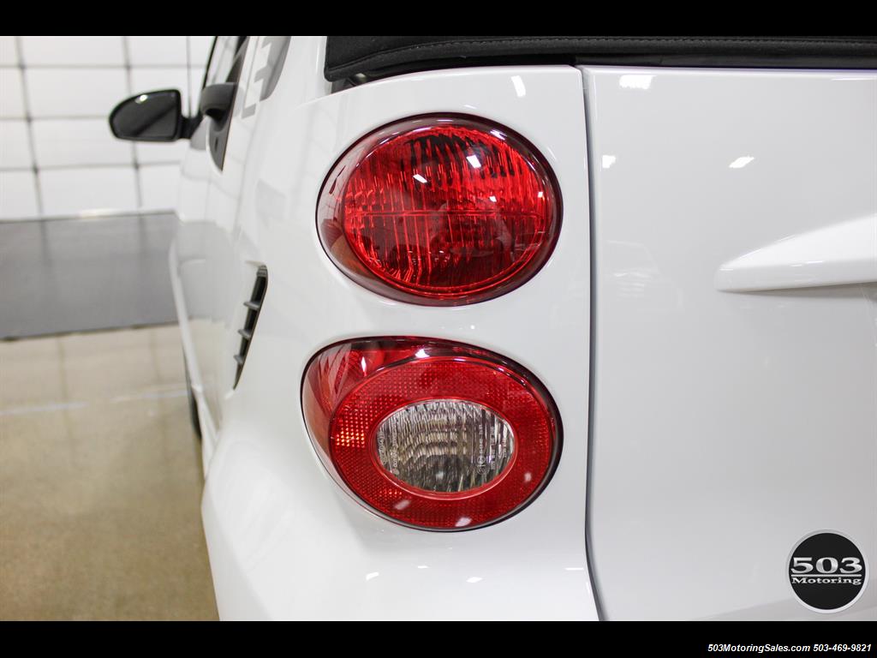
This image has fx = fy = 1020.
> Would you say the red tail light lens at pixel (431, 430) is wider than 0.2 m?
Nope
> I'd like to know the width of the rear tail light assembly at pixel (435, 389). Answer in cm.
Approximately 20.0 cm
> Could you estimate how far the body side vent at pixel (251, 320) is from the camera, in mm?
Approximately 1109 mm
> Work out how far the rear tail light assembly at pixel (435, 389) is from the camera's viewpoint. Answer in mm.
Approximately 920 mm
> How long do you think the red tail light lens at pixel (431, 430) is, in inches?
Approximately 9.4 in
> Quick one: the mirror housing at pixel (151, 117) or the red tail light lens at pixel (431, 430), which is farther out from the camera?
The mirror housing
